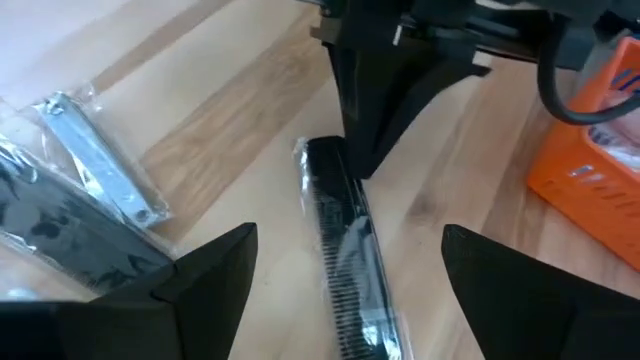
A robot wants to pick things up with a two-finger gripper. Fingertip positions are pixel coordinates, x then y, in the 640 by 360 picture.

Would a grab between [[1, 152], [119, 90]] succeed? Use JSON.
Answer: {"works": true}

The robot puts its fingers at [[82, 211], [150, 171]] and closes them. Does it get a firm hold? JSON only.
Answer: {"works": false, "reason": "misses"}

